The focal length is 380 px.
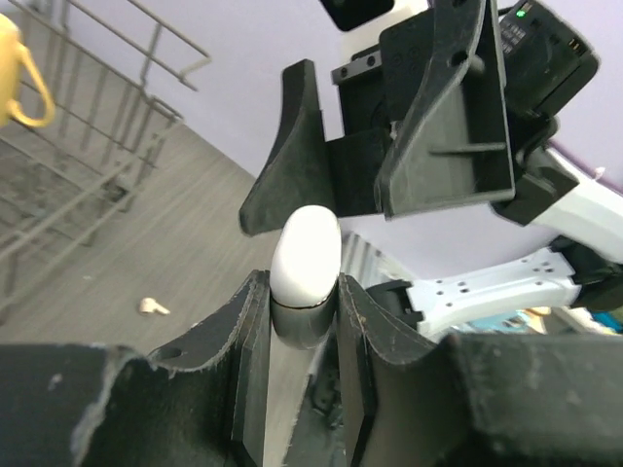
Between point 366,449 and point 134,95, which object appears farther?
point 134,95

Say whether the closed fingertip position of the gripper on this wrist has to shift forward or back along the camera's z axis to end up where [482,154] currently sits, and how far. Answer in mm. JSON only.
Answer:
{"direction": "forward", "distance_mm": 27}

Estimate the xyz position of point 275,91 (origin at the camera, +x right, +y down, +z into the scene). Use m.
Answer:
(-0.065, -0.256, 0.680)

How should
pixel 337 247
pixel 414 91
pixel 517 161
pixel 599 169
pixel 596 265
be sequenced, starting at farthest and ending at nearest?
pixel 599 169 > pixel 596 265 > pixel 517 161 > pixel 414 91 > pixel 337 247

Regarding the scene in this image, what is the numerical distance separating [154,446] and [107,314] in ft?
1.365

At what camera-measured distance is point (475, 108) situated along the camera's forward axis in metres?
0.178

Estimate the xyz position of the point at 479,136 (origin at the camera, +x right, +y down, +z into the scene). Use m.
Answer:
(0.079, -0.047, 0.179)

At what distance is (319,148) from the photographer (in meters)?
0.231

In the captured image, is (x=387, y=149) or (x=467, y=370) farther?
(x=387, y=149)

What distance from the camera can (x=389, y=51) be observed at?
0.683 feet

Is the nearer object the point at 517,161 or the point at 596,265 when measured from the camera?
the point at 517,161

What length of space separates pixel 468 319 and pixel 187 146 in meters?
0.526

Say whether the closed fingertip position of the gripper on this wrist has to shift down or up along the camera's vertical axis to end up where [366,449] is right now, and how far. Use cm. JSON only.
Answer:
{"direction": "down", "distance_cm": 2.4}

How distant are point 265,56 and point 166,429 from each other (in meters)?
0.696

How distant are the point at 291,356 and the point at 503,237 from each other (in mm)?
502

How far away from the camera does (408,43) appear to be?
0.201 meters

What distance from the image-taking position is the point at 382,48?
0.693ft

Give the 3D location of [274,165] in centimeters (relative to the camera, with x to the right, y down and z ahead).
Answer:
(-2.0, -3.7, 20.1)

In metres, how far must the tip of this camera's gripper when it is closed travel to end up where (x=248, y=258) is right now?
0.442

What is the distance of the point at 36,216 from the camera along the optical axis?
1.401 ft

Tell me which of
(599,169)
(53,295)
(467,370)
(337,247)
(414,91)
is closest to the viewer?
(467,370)

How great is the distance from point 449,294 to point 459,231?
13.32 inches

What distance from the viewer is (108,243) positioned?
456 millimetres

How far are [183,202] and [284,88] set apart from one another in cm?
38.0

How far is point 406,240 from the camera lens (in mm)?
804

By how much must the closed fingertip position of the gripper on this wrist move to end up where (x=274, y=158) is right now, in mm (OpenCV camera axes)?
(-17, -60, 57)

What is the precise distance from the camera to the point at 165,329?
43.1 cm
